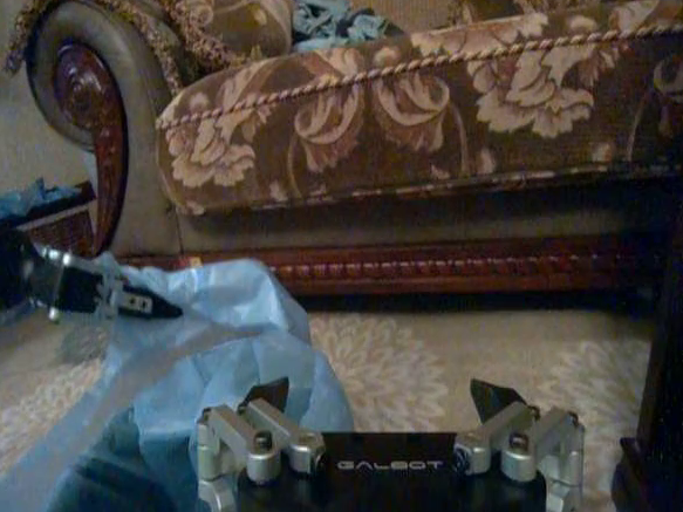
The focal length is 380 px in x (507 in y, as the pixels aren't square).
How far is the spot at (4, 186) from the spot at (0, 19)? Measure in mm. Roughly is fine. Answer: 619mm
Judging from the image, how far is the spot at (660, 163) from the spot at (346, 285)? Measure in mm. Roughly is fine. Answer: 602mm
how far away is the spot at (539, 26) from the camera in this shot
Measure in mm. Roughly is fine. Answer: 638mm
From the camera's point of view, is the spot at (346, 285) more than 2000mm away? (yes/no) Answer: No
For this image, determine the depth of the spot at (0, 19). Measure in mm. Roughly is fine. Answer: 1978mm
How far is the spot at (602, 360) located from the spot at (445, 233)? Measure in mm. Roughly is fine. Answer: 354mm
From where the camera is, is the spot at (4, 186) the more distant one compared to the spot at (602, 360)? (yes/no) Answer: Yes
Compute the depth of the spot at (660, 163) in camera coordinates. Measure in mm. Roughly is fine. Answer: 603mm
